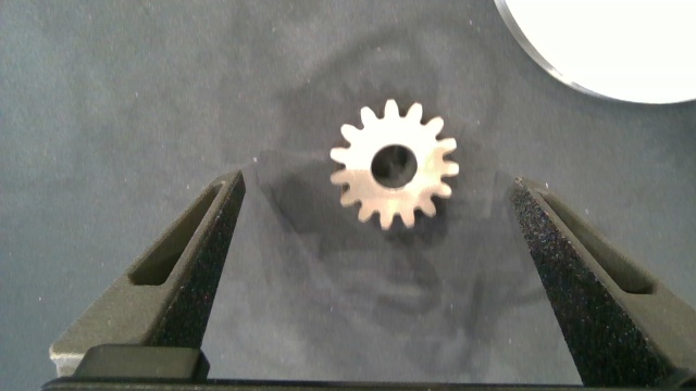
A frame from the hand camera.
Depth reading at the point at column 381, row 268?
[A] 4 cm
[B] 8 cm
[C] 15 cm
C
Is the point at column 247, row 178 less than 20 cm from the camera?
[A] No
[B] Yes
B
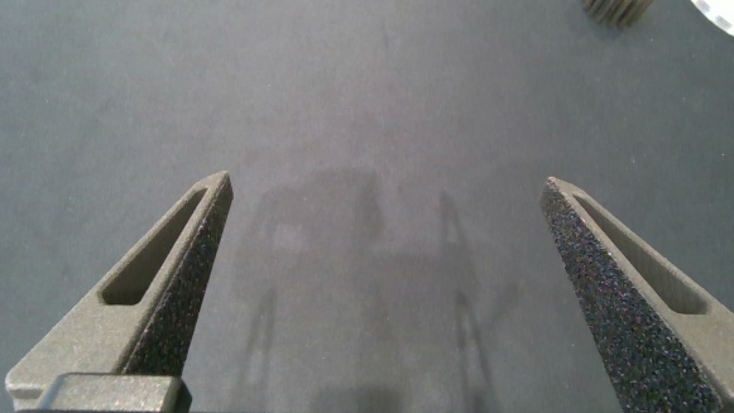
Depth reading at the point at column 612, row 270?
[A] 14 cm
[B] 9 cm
B
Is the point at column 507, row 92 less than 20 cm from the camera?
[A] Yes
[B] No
B
